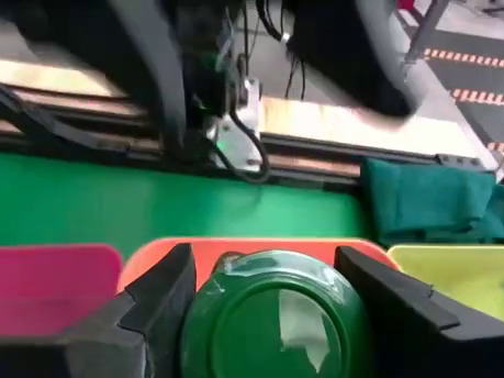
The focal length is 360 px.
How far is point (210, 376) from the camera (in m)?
0.067
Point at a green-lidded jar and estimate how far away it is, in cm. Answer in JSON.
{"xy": [272, 323], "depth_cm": 6.7}
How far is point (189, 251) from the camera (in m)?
0.102
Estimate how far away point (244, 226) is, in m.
0.371
